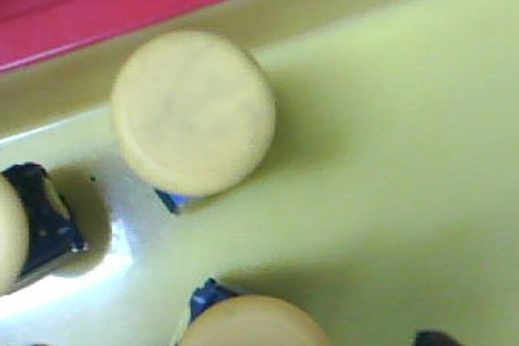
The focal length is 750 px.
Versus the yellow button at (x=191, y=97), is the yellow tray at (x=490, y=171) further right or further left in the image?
Right.
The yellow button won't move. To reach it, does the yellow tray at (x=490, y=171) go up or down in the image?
Up.
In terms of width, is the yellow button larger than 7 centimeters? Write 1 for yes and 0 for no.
0
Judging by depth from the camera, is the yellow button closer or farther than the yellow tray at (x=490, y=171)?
Closer.
